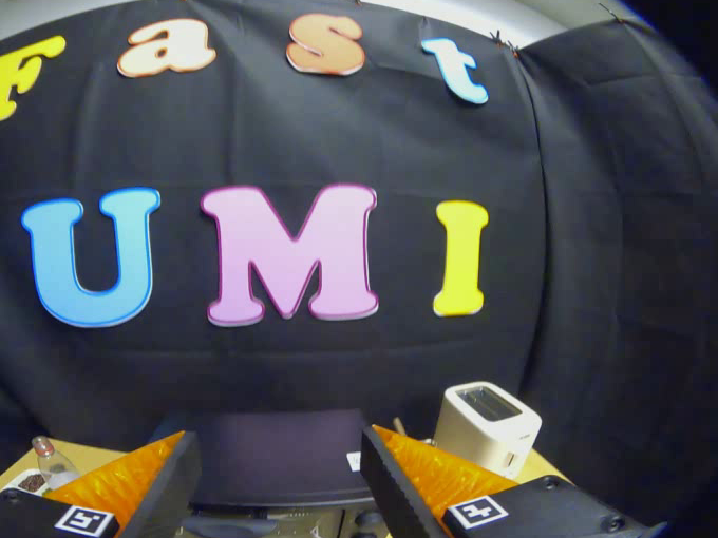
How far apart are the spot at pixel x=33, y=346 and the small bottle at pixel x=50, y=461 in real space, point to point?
0.413 metres.
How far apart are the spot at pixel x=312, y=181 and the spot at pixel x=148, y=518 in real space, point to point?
0.688 metres.
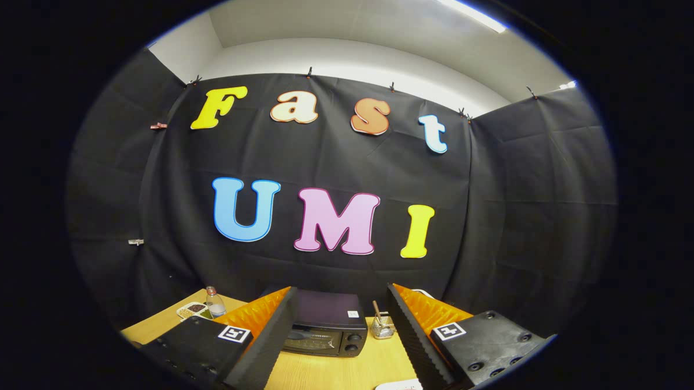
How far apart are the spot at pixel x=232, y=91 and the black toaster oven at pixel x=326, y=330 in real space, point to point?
1.305 metres.
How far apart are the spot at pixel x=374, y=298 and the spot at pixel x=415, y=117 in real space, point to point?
1.094 metres.
